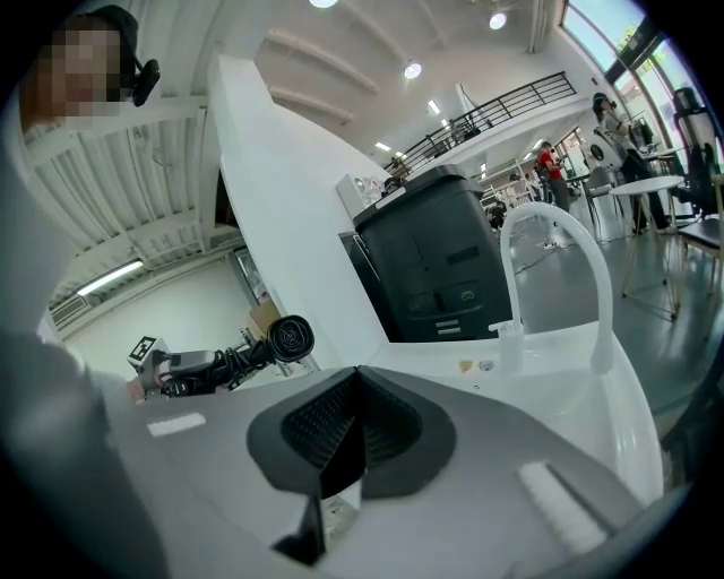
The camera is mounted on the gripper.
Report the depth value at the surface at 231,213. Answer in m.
2.20
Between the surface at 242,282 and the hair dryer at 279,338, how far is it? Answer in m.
2.34
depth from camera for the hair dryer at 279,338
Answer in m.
0.26
